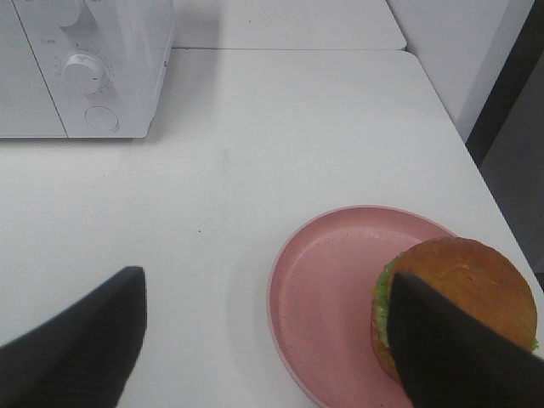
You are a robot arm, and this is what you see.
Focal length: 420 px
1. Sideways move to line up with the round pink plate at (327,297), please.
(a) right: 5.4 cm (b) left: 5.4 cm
a
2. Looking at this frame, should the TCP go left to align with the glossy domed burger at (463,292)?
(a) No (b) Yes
a
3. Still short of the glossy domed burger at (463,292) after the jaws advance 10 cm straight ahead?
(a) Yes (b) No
a
